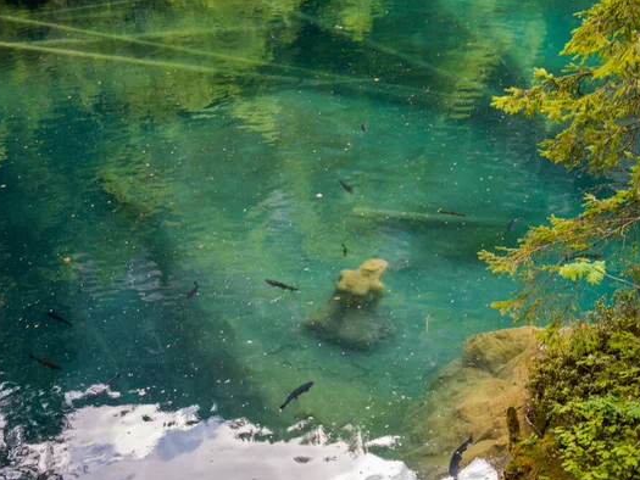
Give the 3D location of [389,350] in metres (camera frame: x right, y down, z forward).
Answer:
(1.08, 1.72, 8.87)

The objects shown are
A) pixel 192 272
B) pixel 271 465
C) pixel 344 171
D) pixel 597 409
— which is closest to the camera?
pixel 597 409

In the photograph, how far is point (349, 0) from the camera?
93.4 feet

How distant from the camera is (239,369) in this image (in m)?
8.63

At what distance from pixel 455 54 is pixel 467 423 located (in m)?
16.7

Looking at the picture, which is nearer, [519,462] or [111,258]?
[519,462]

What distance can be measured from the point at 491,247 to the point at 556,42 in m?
13.9

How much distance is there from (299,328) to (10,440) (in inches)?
173

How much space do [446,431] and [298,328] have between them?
318 cm

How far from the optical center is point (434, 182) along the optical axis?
13.4 metres

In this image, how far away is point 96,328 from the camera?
9485mm

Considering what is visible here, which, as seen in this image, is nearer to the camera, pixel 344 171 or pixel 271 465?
pixel 271 465

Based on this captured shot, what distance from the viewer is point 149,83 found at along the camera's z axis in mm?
19733

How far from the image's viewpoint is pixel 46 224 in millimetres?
12401

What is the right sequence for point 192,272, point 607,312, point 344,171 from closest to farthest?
1. point 607,312
2. point 192,272
3. point 344,171

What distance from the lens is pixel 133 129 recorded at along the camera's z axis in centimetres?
1658

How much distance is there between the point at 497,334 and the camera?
7879 millimetres

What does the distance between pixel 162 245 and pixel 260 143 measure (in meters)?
5.06

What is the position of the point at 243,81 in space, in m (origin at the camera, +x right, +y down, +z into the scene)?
(-2.67, -5.53, 19.76)

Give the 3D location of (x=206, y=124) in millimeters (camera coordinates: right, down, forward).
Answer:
(-3337, -3390, 16701)

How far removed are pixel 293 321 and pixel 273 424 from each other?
2214mm

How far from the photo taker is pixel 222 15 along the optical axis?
27.4 m

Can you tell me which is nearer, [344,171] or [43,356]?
[43,356]
